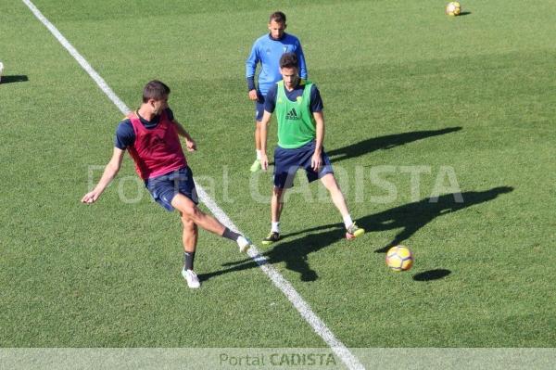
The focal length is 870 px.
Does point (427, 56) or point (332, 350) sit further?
point (427, 56)

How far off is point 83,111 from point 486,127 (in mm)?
7531

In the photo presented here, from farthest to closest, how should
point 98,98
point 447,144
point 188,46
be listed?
point 188,46 → point 98,98 → point 447,144

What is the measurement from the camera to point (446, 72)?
1875cm

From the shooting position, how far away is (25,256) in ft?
34.8

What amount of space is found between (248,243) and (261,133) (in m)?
1.86

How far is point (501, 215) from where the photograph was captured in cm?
1152

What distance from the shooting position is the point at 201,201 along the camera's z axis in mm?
12320

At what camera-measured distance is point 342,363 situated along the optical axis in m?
8.19

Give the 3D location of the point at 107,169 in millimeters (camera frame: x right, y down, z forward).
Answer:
(-1862, -172, 9453)

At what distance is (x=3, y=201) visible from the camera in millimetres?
12367

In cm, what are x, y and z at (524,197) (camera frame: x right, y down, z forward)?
(344, 18, 1208)

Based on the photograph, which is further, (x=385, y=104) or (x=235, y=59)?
(x=235, y=59)

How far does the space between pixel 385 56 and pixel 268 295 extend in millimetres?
11955

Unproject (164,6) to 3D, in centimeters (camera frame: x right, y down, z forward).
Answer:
(-348, -548, 2659)

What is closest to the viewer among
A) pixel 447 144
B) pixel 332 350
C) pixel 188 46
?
pixel 332 350

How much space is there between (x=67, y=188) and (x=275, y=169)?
3.62m

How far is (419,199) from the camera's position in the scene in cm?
1227

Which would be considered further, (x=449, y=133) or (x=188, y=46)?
(x=188, y=46)

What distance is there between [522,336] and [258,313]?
2688mm

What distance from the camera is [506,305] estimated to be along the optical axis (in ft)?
30.0

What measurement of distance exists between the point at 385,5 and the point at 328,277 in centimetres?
1770

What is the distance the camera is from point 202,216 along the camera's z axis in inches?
377
